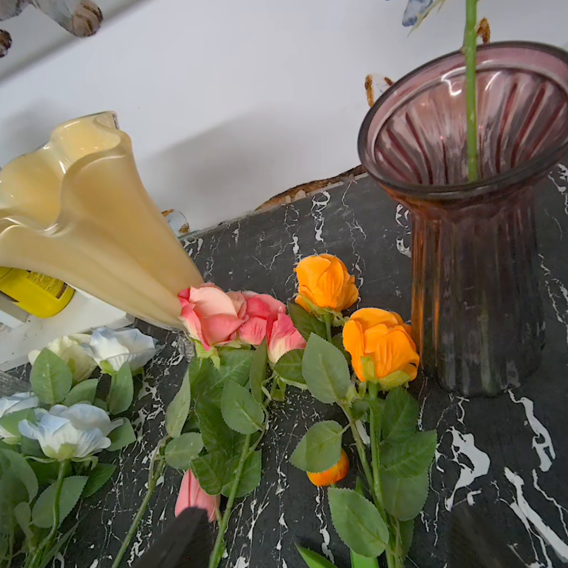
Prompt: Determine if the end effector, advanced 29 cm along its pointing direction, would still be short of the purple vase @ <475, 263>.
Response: no

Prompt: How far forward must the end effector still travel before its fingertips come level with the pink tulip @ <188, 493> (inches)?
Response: 6.3 in

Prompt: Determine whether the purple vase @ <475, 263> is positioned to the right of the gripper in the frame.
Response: yes

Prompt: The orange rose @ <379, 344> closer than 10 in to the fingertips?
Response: yes

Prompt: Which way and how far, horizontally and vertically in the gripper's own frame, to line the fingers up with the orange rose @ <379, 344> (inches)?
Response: right 1.4 in, then down 2.8 in

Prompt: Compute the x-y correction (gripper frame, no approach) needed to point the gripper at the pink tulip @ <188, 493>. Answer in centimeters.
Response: left 12.9 cm, then down 18.8 cm

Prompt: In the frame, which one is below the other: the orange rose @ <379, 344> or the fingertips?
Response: the fingertips

